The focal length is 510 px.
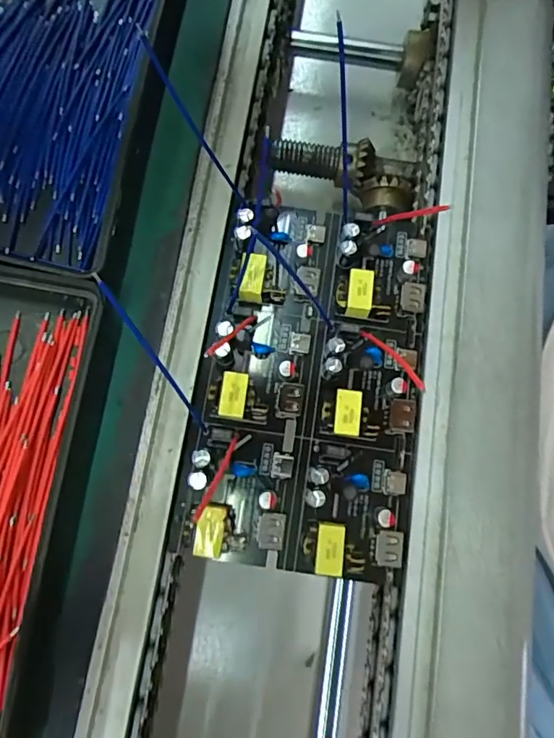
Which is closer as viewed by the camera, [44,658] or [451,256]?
[44,658]

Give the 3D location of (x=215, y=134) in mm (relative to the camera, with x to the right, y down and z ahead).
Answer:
(-28, -107, 226)

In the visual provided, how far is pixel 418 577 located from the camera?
0.197 m

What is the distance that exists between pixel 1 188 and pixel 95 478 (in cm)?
12.0

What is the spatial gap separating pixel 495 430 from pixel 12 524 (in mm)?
183

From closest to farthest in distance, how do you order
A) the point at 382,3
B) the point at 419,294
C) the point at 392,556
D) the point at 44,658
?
1. the point at 44,658
2. the point at 392,556
3. the point at 419,294
4. the point at 382,3

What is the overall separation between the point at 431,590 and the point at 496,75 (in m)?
0.234

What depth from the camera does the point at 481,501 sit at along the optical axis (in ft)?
0.646

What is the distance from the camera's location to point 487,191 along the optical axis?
224mm

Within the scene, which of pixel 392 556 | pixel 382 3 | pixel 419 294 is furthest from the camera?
pixel 382 3

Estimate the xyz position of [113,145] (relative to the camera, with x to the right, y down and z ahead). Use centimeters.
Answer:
(-6.9, -9.5, 21.1)

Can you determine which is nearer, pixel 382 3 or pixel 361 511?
pixel 361 511

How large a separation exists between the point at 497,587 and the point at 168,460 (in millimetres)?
134

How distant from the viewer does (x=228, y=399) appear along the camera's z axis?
0.202m

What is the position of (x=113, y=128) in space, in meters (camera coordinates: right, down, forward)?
(-0.069, -0.102, 0.212)

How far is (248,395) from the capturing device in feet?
0.670

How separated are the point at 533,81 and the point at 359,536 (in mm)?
230

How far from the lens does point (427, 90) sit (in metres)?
0.282

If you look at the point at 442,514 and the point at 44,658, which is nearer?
the point at 44,658

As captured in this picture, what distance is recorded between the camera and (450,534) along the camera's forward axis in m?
0.195

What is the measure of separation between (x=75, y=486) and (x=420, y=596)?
134 mm

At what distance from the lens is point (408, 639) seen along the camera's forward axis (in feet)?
0.636

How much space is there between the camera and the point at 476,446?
0.202m
